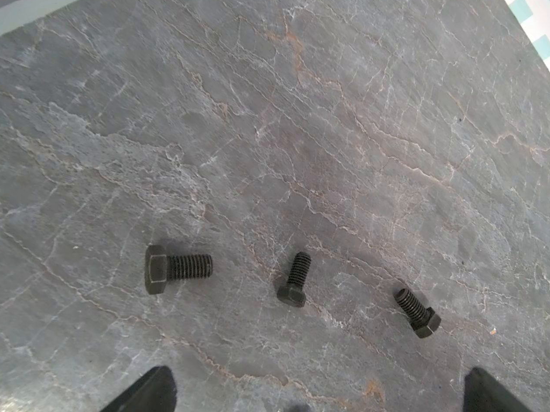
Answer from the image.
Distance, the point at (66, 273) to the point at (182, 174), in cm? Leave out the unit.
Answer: 7.7
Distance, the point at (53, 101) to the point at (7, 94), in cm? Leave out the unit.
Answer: 1.9
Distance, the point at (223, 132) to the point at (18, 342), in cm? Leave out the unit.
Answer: 14.9
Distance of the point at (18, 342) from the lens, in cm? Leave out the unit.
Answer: 15.7
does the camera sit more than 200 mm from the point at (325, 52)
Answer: Yes.
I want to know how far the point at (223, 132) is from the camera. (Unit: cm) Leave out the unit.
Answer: 20.7
